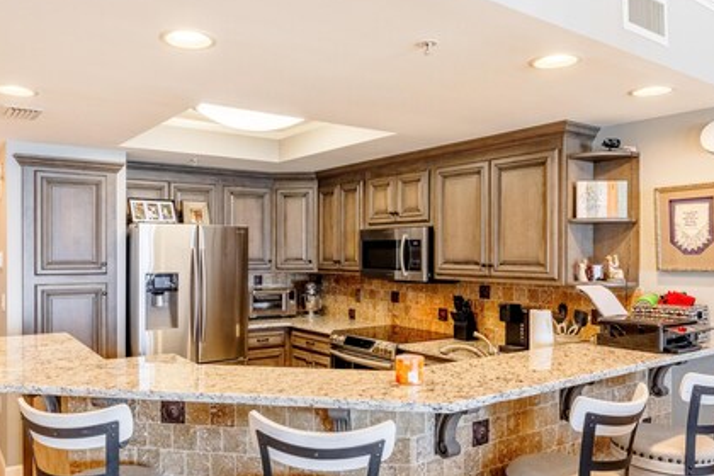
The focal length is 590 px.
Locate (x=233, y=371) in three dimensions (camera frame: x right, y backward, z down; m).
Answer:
(-0.49, -2.27, 0.53)

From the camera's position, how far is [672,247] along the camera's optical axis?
126 inches

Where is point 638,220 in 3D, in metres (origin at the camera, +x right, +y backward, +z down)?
(1.55, -3.37, -0.10)

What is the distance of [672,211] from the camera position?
10.5 ft

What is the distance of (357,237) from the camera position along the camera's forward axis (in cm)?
483

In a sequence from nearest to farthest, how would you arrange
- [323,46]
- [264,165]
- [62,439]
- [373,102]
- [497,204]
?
[62,439] → [323,46] → [373,102] → [497,204] → [264,165]

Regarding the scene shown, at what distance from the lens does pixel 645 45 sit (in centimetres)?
223

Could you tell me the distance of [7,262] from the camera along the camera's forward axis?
365 cm

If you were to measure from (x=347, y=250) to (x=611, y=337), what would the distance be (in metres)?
2.39

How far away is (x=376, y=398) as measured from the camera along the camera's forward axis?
6.04 ft

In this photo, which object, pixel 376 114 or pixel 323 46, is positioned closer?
pixel 323 46

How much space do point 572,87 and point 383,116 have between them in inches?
37.4

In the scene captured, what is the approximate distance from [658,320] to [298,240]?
122 inches

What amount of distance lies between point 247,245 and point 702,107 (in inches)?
120

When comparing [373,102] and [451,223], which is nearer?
[373,102]

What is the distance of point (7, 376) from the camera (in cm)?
206

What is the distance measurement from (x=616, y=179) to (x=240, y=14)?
252cm

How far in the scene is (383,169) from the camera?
15.0ft

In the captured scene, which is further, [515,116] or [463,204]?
[463,204]

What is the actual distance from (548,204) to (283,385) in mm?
2092

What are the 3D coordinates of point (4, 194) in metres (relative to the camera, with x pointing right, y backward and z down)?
(-2.31, -3.70, -0.28)

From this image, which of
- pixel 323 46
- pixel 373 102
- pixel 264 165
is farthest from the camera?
pixel 264 165

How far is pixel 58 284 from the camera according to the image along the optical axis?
12.5 feet
